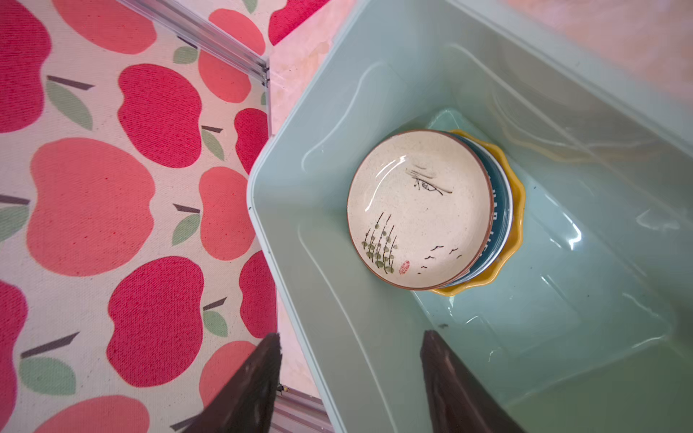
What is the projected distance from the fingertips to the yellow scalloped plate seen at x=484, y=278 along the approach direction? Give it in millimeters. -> 146 mm
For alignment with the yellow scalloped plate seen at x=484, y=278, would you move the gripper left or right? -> Right
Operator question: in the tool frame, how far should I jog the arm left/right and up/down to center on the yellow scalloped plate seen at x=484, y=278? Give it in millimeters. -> 155 mm right and 104 mm down
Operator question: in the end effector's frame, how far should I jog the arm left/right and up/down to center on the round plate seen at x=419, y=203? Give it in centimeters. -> 9.3 cm right and 4.9 cm down
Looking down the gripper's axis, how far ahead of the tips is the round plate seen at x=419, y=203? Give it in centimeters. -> 21.5 cm
